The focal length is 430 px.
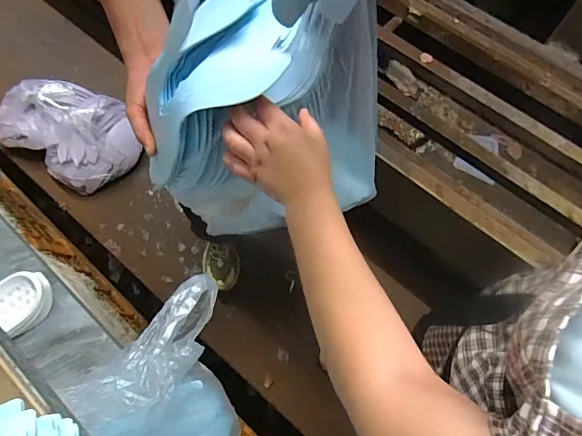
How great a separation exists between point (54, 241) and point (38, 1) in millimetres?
1133

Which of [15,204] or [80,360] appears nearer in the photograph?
[80,360]

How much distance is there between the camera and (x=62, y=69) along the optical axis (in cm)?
177.9

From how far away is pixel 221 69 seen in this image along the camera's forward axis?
430 mm

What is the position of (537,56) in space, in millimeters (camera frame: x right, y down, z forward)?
(645, -422, 1161)

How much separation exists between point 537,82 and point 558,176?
306mm

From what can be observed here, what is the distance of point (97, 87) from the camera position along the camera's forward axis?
1833 millimetres

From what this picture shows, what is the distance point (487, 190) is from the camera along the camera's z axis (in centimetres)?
125.2

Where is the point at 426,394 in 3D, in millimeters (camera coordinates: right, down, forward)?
(85, 112, 272)

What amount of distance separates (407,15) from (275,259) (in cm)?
83.6

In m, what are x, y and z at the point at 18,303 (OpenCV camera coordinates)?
(-0.456, 0.143, 0.685)

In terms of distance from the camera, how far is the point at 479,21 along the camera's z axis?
3.912ft

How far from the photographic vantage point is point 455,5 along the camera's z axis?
1.210 m

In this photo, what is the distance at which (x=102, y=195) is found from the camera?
1.450 m

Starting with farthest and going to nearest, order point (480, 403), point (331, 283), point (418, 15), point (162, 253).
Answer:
point (162, 253), point (418, 15), point (480, 403), point (331, 283)

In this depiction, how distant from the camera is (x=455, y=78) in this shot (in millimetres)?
1164

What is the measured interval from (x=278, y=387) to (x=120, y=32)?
1041 millimetres

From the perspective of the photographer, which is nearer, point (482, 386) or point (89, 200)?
point (482, 386)

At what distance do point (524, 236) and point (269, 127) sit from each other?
2.398ft

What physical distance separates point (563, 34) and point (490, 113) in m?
0.269

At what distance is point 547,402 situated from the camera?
0.605 ft

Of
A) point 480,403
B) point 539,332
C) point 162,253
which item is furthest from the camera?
point 162,253

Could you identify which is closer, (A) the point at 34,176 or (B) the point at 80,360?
(B) the point at 80,360
